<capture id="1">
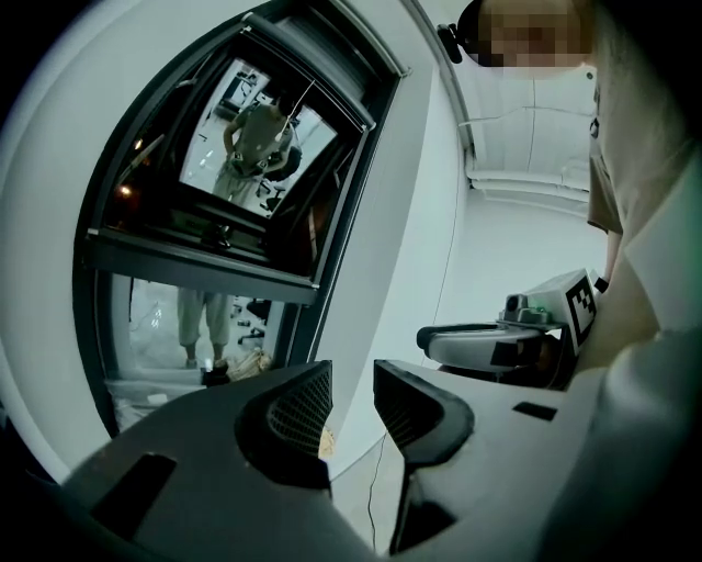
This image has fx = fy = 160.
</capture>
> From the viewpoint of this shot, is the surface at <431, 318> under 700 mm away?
No
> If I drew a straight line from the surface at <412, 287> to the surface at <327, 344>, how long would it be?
The distance from the surface at <412, 287> to the surface at <327, 344> is 401 mm.
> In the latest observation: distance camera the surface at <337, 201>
By my estimate, the surface at <337, 201> is 617 mm from the camera.
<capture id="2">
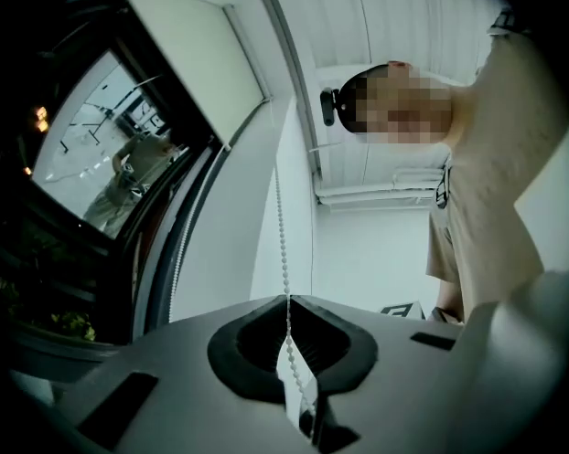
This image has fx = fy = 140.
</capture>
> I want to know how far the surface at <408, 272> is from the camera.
The distance between the lens and the surface at <408, 272> is 1320 mm.
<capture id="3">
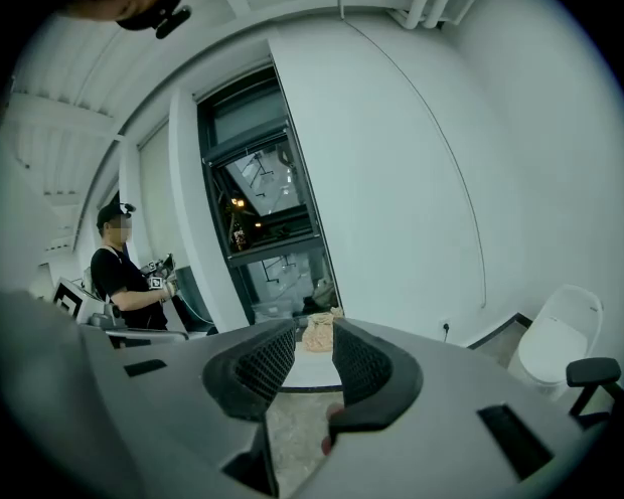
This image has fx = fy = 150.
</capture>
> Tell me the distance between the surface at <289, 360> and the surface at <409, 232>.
The distance separating the surface at <289, 360> and the surface at <409, 232> is roughly 739 mm.
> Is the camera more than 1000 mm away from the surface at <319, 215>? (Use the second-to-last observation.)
Yes
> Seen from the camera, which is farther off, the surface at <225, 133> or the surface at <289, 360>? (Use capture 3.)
Seen from the camera, of the surface at <225, 133> and the surface at <289, 360> the further one is the surface at <225, 133>.
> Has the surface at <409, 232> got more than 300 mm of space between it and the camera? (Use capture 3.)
Yes
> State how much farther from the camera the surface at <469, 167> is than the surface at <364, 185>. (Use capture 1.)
The surface at <469, 167> sits deeper in the scene than the surface at <364, 185>, by 670 mm.
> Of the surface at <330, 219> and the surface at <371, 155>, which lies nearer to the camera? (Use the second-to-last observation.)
Comparing the surface at <330, 219> with the surface at <371, 155>, the nearer to the camera is the surface at <371, 155>.
